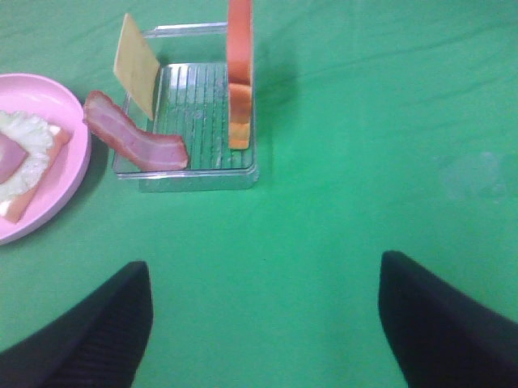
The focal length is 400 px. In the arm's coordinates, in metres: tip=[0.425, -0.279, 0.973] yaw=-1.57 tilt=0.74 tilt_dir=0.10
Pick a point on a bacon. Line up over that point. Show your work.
Bacon: pixel (151, 151)
Going straight down, the gripper lands at: (275, 318)
Error right in the image ~ -0.122 m
Error up in the image ~ 0.157 m
Image right, in the arm's axes = (cos(yaw), sin(yaw)) = (cos(-1.57), sin(-1.57)) = (0.001, -1.000)
Image up, in the arm's axes = (-sin(yaw), cos(yaw)) = (1.000, 0.001)
Move = error right * image right + error up * image up = -0.122 * (0.001, -1.000) + 0.157 * (1.000, 0.001) = (0.157, 0.122) m
New position = tip + move = (0.425, -0.279) + (0.157, 0.122) = (0.582, -0.157) m
Length of the move = sqrt(0.157**2 + 0.122**2) = 0.199 m
Lined up before moving (within 0.02 m)? 0.199 >= 0.02, so no
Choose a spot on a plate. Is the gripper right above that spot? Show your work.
Plate: pixel (33, 93)
Going straight down, the gripper lands at: (275, 318)
Error right in the image ~ -0.271 m
Error up in the image ~ 0.243 m
Image right, in the arm's axes = (cos(yaw), sin(yaw)) = (cos(-1.57), sin(-1.57)) = (0.001, -1.000)
Image up, in the arm's axes = (-sin(yaw), cos(yaw)) = (1.000, 0.001)
Move = error right * image right + error up * image up = -0.271 * (0.001, -1.000) + 0.243 * (1.000, 0.001) = (0.243, 0.271) m
New position = tip + move = (0.425, -0.279) + (0.243, 0.271) = (0.668, -0.008) m
Length of the move = sqrt(0.243**2 + 0.271**2) = 0.364 m
Lined up (within 0.02 m)? 0.364 >= 0.02, so no
